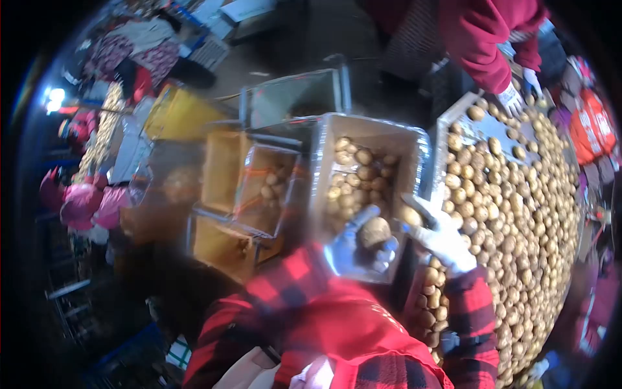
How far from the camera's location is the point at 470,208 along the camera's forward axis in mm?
419

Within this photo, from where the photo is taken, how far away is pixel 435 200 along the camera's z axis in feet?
1.390

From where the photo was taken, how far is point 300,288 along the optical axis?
334mm

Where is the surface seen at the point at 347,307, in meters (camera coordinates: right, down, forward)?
(0.043, 0.165, 0.333)

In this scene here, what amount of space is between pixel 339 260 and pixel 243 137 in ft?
1.605

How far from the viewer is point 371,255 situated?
308mm

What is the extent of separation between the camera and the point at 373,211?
320 mm

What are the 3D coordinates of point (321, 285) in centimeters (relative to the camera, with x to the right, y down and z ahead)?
(-0.5, 12.2, 33.7)

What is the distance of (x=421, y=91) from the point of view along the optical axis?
3.020 ft

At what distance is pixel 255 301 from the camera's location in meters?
0.310

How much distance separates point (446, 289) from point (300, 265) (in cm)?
27.3

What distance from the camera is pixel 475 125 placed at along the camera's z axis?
0.423m

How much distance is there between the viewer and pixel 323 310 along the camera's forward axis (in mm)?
325

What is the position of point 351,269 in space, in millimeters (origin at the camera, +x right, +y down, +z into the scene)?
(51, 97, 351)
